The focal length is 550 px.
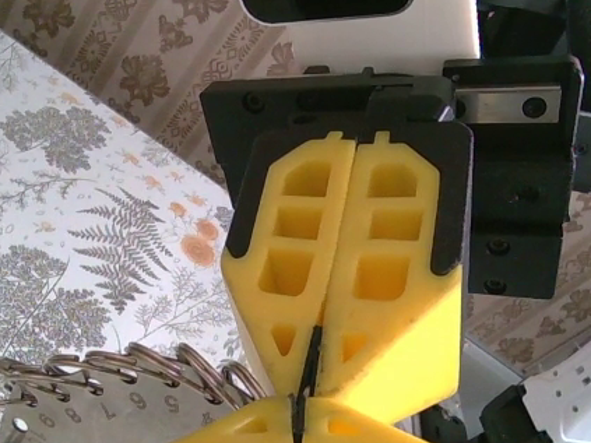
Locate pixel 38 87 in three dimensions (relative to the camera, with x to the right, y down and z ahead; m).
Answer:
(-0.279, -0.145, 0.584)

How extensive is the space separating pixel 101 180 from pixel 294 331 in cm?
48.9

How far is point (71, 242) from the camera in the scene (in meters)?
0.470

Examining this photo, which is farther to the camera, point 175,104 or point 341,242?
point 175,104

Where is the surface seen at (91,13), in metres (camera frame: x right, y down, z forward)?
(-0.251, -0.256, 0.665)

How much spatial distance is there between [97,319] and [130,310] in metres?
0.033

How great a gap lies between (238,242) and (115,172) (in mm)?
489

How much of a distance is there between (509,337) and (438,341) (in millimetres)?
850

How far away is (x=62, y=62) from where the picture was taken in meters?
0.703

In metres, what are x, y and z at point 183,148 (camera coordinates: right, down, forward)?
(-0.154, -0.100, 0.749)

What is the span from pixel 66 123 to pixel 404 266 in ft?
1.796

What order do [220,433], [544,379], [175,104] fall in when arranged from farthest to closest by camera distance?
[175,104]
[544,379]
[220,433]

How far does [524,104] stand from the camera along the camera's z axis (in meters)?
0.144

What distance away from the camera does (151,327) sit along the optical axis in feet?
1.524

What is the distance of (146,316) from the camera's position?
0.469 m

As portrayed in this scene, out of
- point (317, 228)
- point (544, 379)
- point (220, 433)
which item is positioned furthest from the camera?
point (544, 379)

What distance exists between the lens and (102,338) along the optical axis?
42.5 centimetres

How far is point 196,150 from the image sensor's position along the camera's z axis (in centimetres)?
74.8

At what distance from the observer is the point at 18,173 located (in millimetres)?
482

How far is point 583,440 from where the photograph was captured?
1.580 feet

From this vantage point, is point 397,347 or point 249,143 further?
point 249,143

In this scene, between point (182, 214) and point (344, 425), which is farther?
point (182, 214)

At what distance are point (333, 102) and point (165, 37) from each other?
585 millimetres
